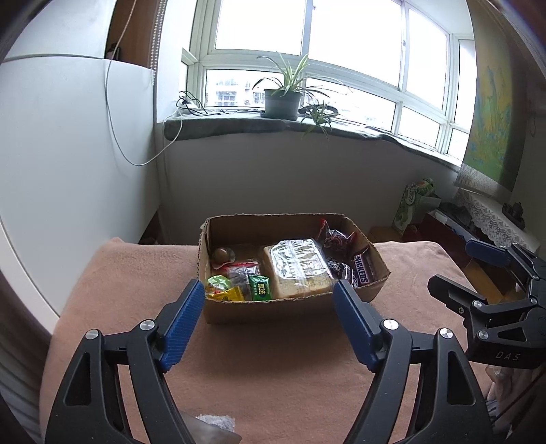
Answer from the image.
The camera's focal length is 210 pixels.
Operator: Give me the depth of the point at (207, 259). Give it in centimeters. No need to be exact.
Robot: 31
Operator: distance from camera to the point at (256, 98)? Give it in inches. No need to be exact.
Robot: 50
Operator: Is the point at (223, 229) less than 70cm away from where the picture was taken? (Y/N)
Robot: Y
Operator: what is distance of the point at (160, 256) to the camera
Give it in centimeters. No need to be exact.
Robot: 34
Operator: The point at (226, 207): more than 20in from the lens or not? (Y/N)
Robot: Y
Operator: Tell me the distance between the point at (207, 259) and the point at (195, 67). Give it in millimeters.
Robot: 1353
